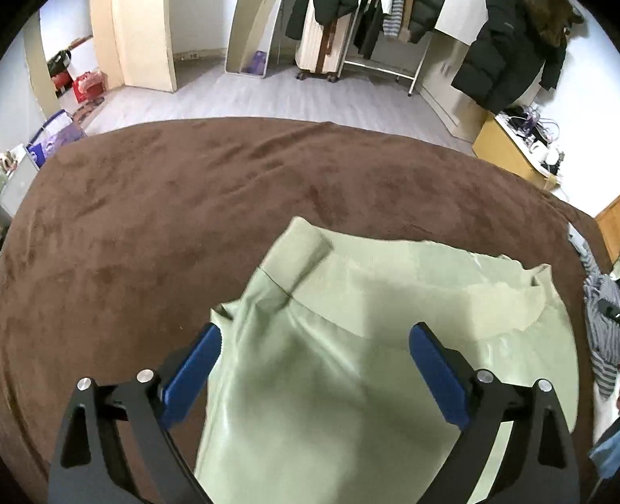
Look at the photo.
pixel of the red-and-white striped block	No red-and-white striped block in view.
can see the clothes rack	YES.
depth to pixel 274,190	0.26 meters.
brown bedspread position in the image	190,201
